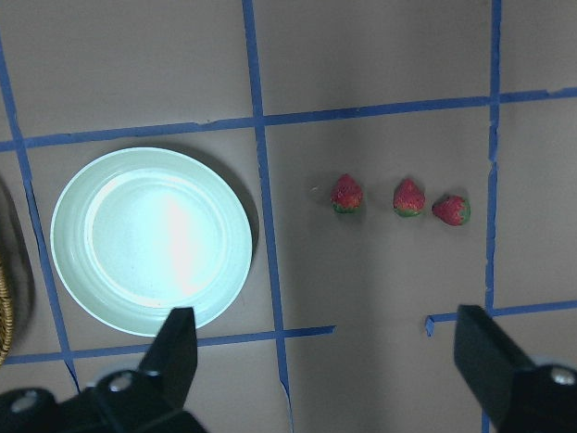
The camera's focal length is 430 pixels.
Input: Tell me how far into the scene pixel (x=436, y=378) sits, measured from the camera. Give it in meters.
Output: Around 0.507 meters
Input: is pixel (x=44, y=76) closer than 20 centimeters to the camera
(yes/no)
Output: No
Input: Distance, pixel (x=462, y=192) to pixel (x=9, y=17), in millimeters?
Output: Around 468 millimeters
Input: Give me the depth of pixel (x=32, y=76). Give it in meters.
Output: Around 0.409 meters
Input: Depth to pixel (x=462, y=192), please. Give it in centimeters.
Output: Around 45.1 centimeters
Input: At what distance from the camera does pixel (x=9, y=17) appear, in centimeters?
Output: Around 39.6 centimeters
